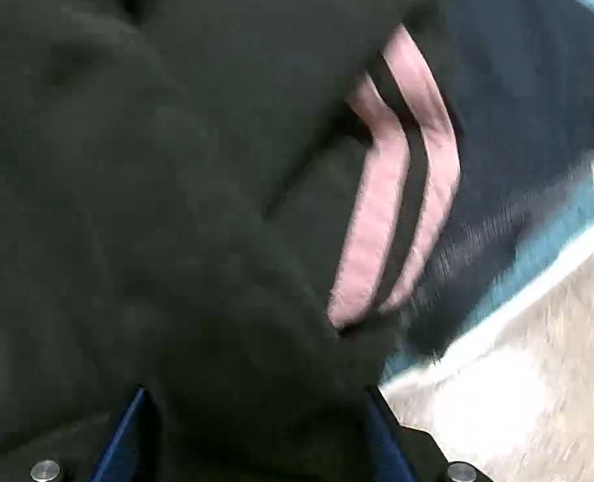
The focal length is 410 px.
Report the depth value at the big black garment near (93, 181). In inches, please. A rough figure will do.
About 4 in
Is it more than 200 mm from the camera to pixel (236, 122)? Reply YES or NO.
NO
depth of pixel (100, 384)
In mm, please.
About 101 mm
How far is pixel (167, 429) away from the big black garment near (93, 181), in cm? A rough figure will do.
About 8 cm
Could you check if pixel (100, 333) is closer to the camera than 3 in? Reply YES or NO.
NO
